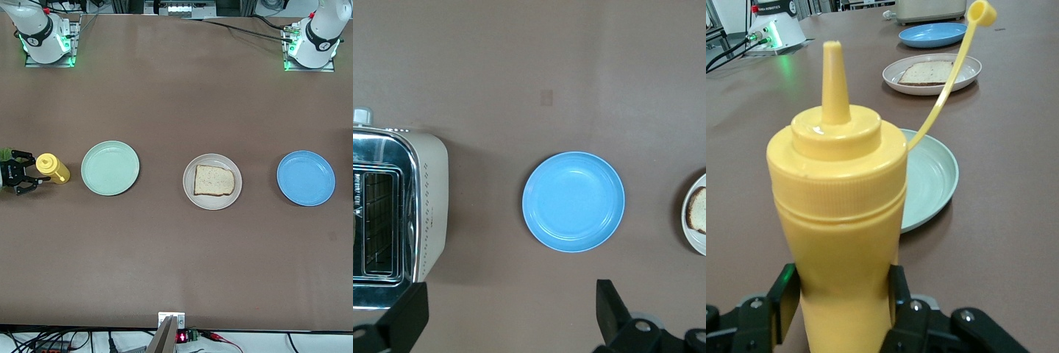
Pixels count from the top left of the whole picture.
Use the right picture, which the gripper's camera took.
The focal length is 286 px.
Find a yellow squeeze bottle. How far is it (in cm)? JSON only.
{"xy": [837, 221], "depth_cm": 10.1}
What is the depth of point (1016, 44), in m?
0.710
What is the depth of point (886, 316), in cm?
15.5
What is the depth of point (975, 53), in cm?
69.3
